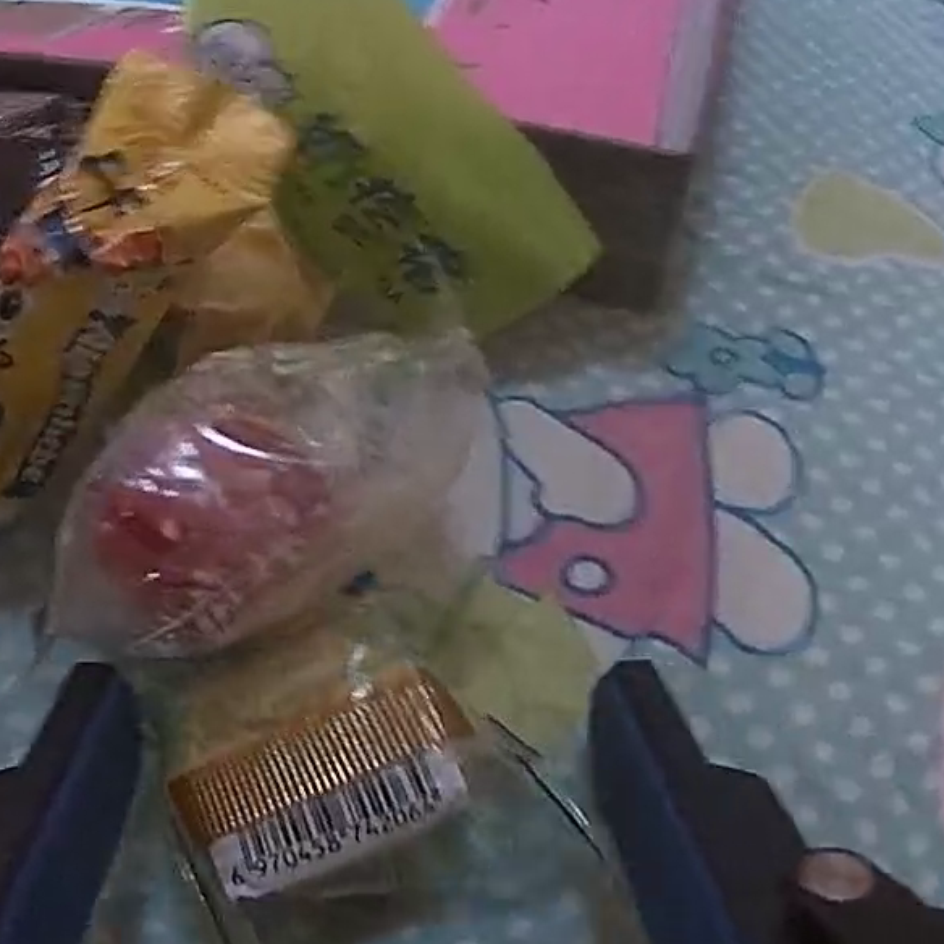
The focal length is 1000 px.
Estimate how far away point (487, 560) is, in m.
0.150
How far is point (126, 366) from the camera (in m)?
0.152
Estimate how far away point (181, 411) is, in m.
0.130
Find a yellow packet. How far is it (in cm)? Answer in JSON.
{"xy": [178, 159], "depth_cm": 13.2}
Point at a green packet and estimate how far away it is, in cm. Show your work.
Location: (421, 196)
Edges: (280, 214), (459, 66)
Span in the image = √((459 - 280)² + (214 - 66)²) = 232 px
Physical span ≈ 3.8 cm
Depth = focal length × physical span / span in the image = 1000 × 3.8 / 232 = 16.4 cm
